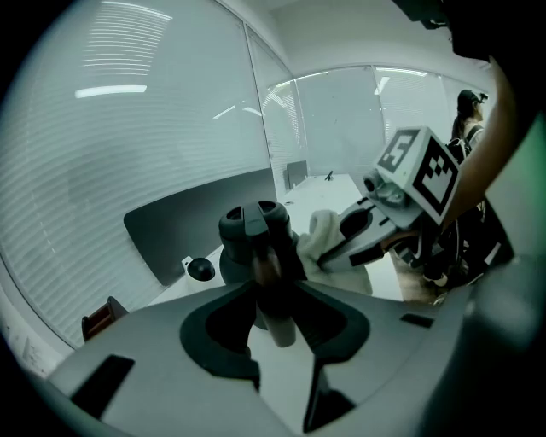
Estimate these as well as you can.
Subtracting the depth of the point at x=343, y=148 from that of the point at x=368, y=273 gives -51.2 in.
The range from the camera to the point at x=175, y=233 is 13.3 in.
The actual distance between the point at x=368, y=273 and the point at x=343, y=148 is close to 74.2 in.
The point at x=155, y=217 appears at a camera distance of 11.2 in.
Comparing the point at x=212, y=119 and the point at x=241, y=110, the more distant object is the point at x=241, y=110.
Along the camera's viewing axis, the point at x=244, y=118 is 24.5 in out.
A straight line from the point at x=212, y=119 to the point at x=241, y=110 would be 9.8 in long.
